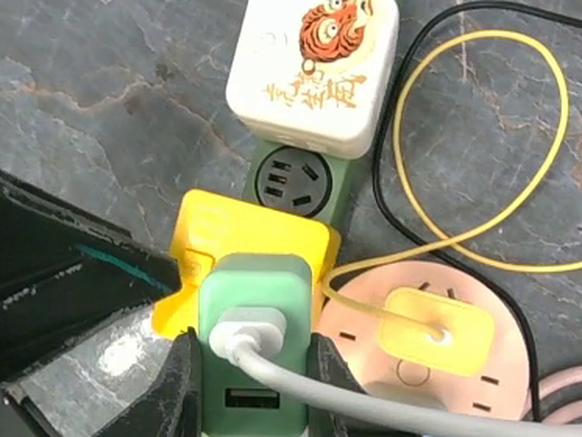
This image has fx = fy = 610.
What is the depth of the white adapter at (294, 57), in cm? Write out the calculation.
True size: about 5.8 cm
Edges: (238, 44), (388, 80)
Apparent size = sqrt((388 - 238)^2 + (80 - 44)^2) = 154 px
Distance from the camera = focal length * true size / apparent size = 610 * 5.8 / 154 = 23.0 cm
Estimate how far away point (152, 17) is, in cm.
33.5
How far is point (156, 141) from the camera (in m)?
0.334
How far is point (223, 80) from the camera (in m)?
0.326
